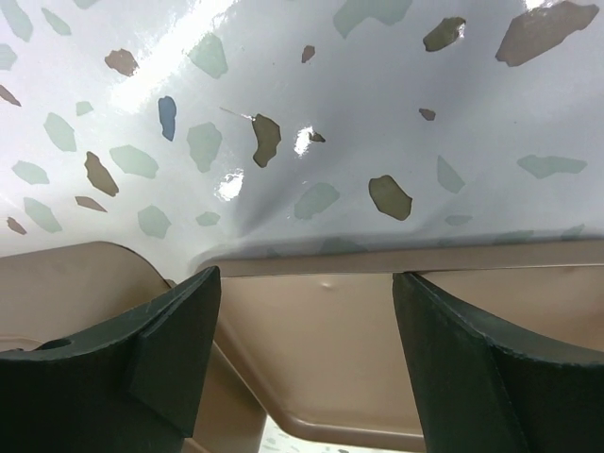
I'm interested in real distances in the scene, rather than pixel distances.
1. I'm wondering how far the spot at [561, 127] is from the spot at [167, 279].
Looks like 17.5 centimeters.
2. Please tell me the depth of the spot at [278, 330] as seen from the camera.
Around 20.1 centimeters.
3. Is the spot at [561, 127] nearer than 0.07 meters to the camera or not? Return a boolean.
False
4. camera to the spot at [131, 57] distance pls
Around 11.2 centimeters.
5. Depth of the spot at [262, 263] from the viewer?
16.3 centimeters from the camera.
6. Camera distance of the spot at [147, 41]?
It's roughly 10.8 centimeters from the lens.
